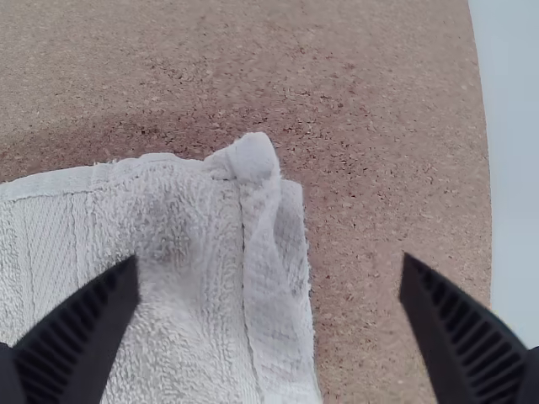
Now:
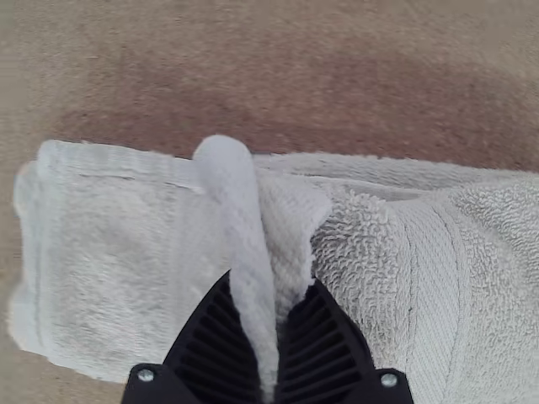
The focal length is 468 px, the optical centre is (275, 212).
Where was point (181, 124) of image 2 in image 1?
out of view
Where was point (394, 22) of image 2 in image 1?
out of view
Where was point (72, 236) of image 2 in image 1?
out of view
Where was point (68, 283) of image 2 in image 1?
out of view
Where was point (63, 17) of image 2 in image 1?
out of view
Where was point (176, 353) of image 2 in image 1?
on the gripper
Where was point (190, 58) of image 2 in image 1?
out of view
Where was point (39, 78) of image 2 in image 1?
out of view
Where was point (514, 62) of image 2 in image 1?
out of view
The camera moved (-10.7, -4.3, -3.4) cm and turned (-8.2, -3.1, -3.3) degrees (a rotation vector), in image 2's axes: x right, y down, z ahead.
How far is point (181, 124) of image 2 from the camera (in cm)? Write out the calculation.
Match in image 1: out of view, so can't triangulate
Depth by eye: about 18.5 cm
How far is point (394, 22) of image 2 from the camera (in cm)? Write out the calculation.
Match in image 1: out of view, so can't triangulate
Depth by eye: about 18.7 cm
